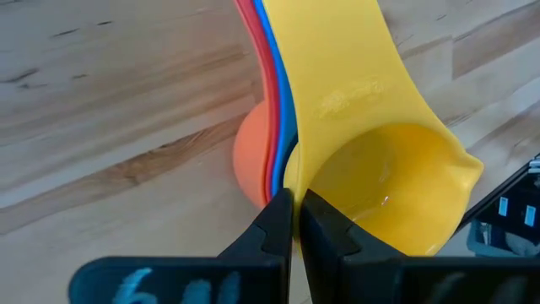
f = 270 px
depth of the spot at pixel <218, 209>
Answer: 7.0 in
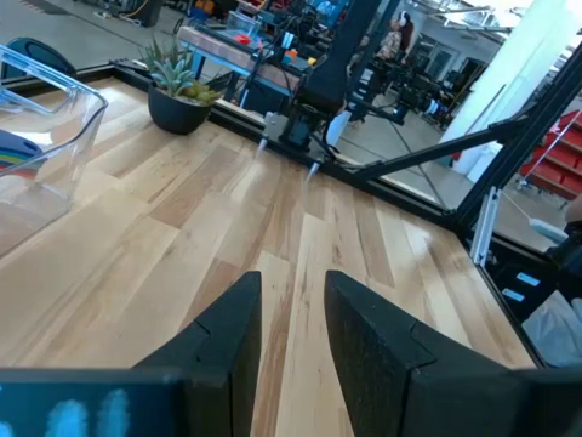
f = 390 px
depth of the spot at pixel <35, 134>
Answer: 17.2 in
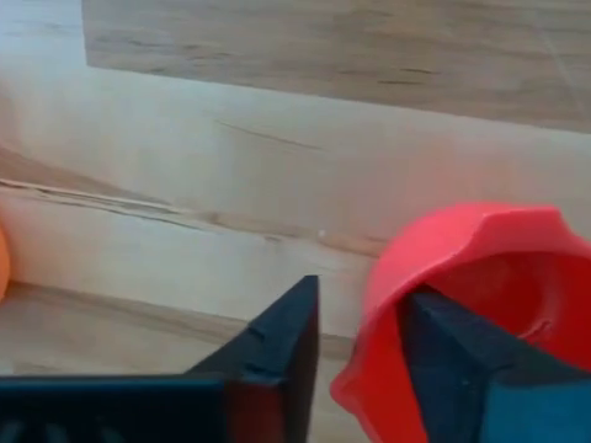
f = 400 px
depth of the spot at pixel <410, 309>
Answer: 3.5 in
